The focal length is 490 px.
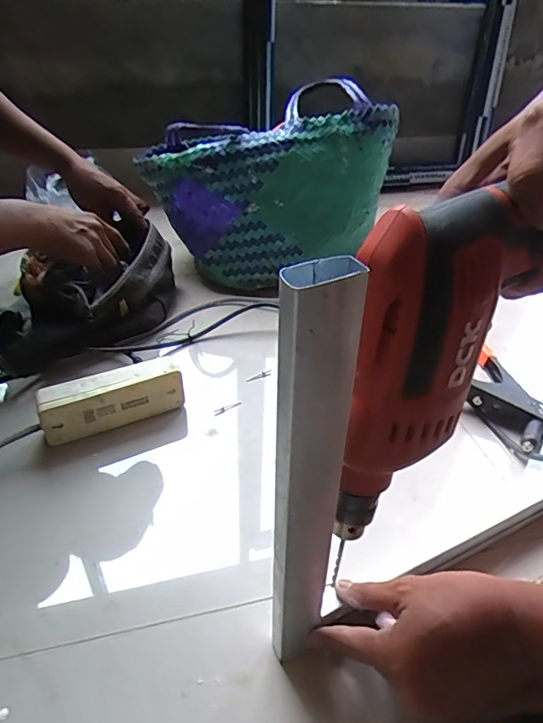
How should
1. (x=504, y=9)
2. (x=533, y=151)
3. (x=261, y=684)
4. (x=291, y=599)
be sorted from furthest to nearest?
(x=504, y=9) → (x=261, y=684) → (x=291, y=599) → (x=533, y=151)

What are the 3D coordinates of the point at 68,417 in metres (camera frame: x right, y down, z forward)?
(-0.222, 0.061, 0.533)

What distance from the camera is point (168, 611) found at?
40.4 cm

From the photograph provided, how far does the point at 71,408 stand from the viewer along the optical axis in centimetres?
52.8

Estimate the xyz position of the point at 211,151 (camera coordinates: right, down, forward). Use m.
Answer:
(-0.098, -0.342, 0.792)

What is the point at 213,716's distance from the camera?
0.347m

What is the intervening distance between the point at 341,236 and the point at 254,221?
0.160m

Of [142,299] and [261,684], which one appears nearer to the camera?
[261,684]

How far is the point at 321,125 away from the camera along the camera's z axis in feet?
2.618

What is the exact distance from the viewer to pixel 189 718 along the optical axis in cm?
34.6

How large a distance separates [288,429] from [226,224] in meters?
0.633

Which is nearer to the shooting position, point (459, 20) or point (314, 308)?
point (314, 308)

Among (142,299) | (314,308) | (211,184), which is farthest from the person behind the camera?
(211,184)

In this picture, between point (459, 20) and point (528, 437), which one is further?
point (459, 20)

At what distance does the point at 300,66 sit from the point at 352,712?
1255mm

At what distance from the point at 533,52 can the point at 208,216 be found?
1.127 metres

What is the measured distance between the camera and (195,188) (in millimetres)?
795

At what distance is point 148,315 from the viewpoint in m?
0.719

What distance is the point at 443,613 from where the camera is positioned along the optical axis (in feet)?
1.014

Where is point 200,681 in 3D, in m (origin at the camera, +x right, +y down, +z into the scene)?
(-0.053, 0.239, 0.363)

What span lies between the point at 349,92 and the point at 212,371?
0.586m

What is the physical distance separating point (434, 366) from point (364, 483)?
0.086m

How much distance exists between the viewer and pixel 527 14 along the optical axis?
1239mm
